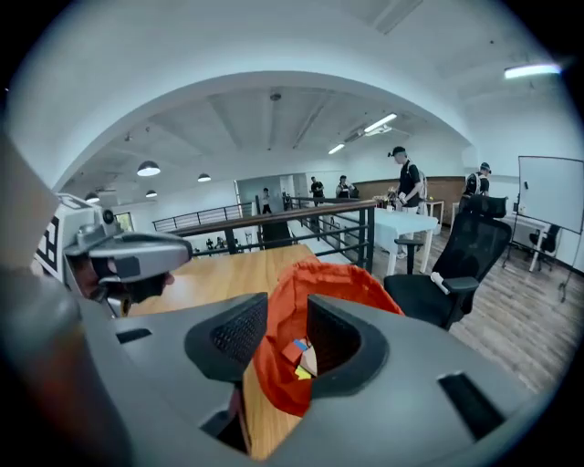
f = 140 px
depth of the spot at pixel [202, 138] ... 154.0 inches
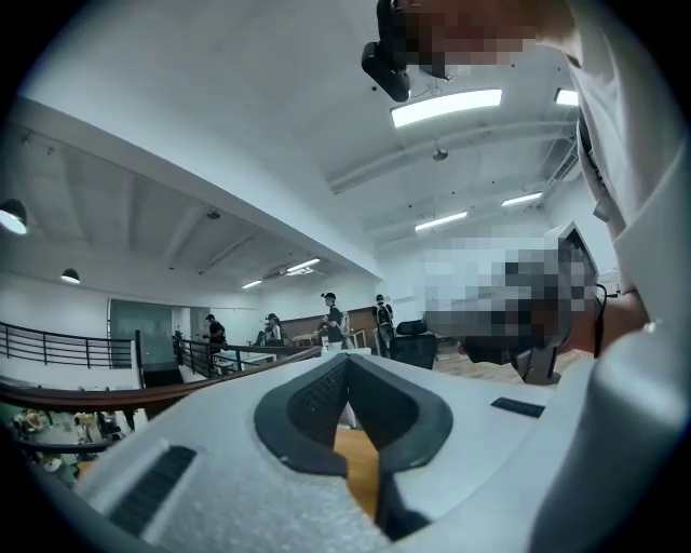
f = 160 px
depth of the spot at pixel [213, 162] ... 32.9 inches
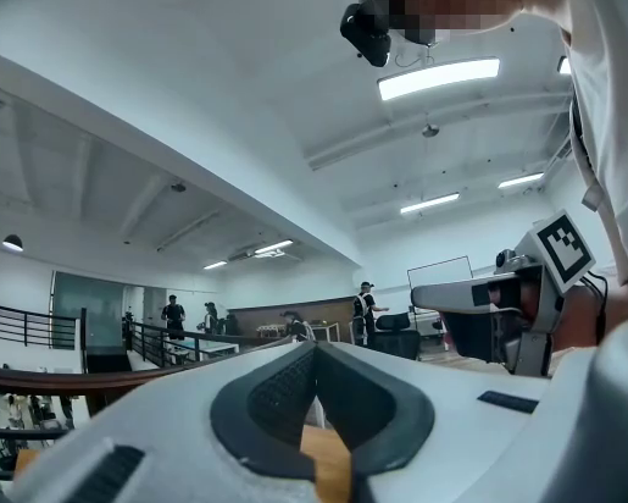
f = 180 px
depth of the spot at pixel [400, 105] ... 80.8 inches
